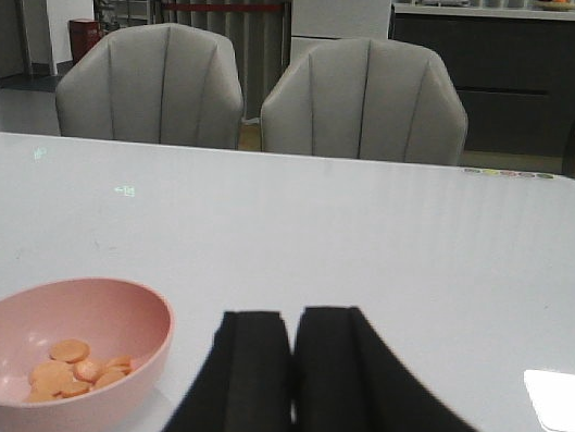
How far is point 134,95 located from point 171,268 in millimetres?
988

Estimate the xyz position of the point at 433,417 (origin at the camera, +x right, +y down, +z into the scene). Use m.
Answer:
(0.021, 0.029, 0.078)

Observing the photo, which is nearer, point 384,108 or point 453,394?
point 453,394

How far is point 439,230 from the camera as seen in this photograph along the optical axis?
2.154 feet

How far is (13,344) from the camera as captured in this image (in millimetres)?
375

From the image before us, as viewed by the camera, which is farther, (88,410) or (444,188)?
(444,188)

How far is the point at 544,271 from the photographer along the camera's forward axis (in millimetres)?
572

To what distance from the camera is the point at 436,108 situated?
1.221 metres

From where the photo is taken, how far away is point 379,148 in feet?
4.330

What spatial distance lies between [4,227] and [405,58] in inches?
38.96

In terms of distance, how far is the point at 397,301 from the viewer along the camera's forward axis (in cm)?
50.2

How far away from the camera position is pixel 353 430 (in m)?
0.084

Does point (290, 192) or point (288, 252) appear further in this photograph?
point (290, 192)

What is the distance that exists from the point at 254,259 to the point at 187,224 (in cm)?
11.7

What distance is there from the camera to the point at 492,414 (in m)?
0.376

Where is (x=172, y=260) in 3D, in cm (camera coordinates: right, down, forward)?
(-11.9, 4.6, 55.4)

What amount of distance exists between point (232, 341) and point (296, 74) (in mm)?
1234
